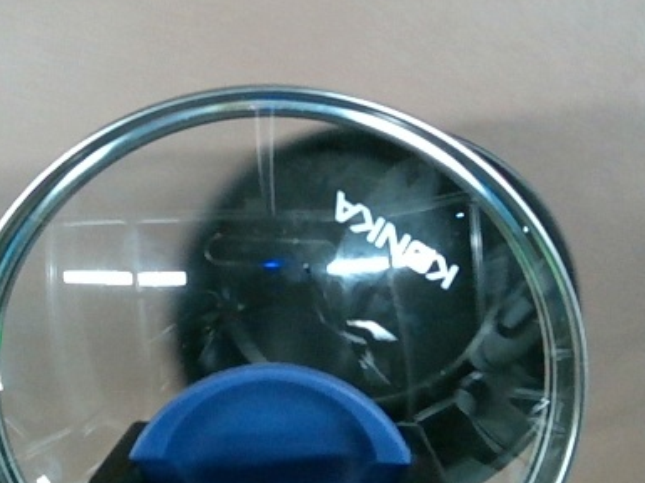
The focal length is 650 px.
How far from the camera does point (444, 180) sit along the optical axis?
212 millimetres

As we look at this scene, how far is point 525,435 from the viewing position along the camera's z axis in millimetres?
201

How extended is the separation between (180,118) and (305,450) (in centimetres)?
9.0

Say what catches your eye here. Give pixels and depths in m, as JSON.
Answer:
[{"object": "blue knob", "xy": [272, 470], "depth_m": 0.138}]

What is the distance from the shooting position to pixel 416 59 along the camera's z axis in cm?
32.4

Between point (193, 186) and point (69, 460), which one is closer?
point (69, 460)

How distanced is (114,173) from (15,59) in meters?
0.08

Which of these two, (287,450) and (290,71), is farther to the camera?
(290,71)

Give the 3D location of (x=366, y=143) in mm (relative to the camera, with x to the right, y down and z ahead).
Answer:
(16, -35, 233)

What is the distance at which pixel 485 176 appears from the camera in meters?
0.17

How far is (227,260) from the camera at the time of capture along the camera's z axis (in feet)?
0.89

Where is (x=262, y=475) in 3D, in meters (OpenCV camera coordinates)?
(-0.013, 0.049, 0.138)

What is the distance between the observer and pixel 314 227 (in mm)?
251

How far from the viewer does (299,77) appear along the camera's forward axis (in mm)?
326

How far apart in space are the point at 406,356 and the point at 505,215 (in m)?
0.08

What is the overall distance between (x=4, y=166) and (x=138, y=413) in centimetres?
14.7

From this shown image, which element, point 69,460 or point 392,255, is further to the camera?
point 69,460

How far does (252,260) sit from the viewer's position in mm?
262
